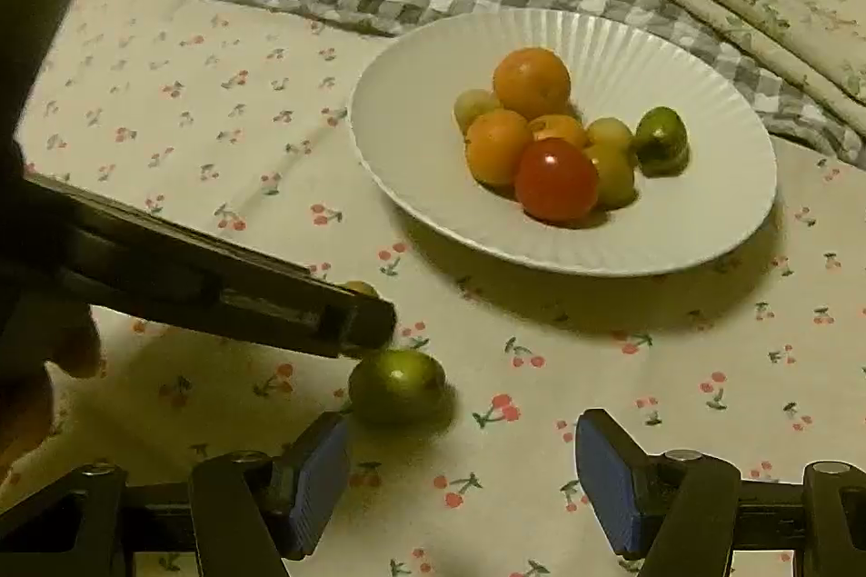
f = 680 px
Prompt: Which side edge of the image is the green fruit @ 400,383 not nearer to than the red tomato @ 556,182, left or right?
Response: right

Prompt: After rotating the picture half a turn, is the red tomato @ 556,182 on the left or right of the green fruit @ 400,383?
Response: left

